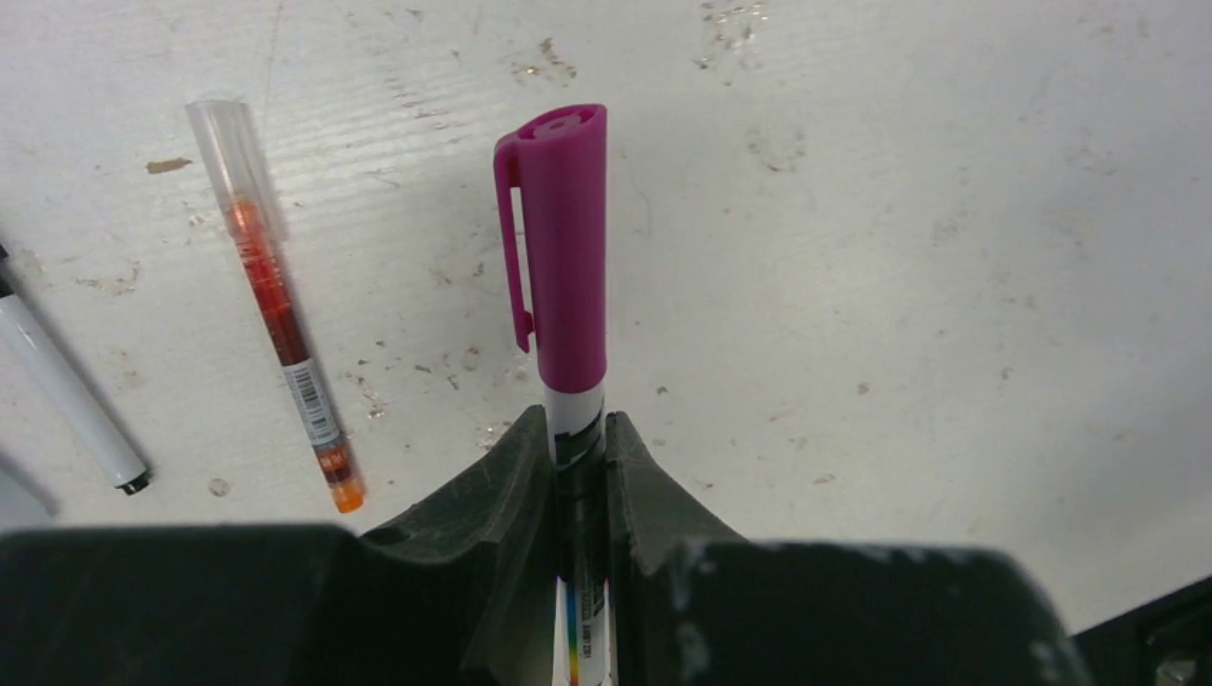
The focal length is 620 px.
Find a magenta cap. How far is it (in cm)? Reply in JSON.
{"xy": [549, 157], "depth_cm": 7.5}
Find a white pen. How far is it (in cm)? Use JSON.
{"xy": [32, 343], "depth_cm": 18.8}
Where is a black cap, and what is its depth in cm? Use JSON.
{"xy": [136, 485], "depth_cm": 20.4}
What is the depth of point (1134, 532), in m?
0.340
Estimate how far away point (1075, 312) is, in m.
0.290
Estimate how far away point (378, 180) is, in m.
0.206
